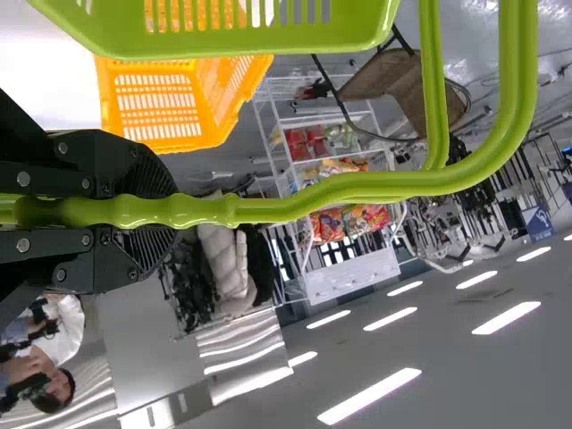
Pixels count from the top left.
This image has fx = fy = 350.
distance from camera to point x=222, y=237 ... 3.76 metres.
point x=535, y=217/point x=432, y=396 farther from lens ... Point x=535, y=217.
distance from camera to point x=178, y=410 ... 3.74 metres.
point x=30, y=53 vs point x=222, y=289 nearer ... Point x=30, y=53.
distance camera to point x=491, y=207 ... 4.30 metres.
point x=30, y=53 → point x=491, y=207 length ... 4.74 metres.
